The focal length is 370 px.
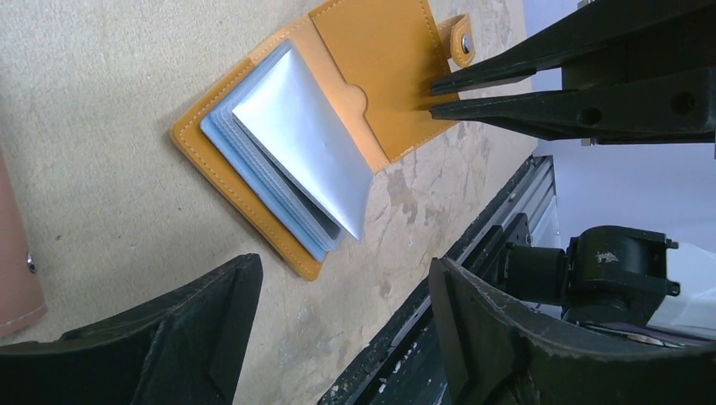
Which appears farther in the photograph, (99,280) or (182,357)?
(99,280)

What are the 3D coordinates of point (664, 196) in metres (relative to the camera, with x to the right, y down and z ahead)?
(0.463, -0.012, 0.553)

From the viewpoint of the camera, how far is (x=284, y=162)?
16.7cm

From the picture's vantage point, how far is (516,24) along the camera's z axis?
498 millimetres

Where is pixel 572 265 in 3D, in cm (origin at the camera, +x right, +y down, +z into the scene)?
(21.5, 6.3, 36.9)

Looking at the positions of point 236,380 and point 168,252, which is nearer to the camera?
point 236,380

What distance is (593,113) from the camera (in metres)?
0.159

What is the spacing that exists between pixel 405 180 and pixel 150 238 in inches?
7.31

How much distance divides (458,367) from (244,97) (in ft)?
0.436

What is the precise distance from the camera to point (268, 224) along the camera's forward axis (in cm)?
17.5

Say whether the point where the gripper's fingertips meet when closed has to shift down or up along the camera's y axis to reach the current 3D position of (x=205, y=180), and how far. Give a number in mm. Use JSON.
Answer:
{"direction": "up", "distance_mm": 34}

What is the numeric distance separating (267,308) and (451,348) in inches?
4.06

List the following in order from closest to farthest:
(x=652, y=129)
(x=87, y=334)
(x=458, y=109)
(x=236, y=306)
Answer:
(x=87, y=334) < (x=236, y=306) < (x=652, y=129) < (x=458, y=109)

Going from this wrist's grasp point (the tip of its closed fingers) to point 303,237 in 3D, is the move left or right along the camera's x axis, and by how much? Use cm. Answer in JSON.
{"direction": "left", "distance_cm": 2.3}

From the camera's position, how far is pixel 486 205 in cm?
41.9

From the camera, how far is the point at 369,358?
0.823 feet

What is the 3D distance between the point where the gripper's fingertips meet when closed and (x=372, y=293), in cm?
11.0

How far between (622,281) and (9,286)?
39.4 cm

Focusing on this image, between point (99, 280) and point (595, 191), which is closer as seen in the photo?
point (99, 280)

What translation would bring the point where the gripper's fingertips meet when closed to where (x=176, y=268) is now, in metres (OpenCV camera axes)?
(-0.069, 0.002, 0.000)

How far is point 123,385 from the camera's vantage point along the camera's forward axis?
0.205 ft

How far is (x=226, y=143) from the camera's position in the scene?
0.155 m

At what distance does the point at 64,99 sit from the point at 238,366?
106mm

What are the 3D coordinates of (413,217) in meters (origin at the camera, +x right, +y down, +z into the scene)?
(0.040, 0.011, 0.292)

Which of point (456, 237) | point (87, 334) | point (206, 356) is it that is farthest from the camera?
point (456, 237)

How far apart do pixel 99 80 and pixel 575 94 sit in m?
0.190

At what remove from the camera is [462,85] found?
19.4cm
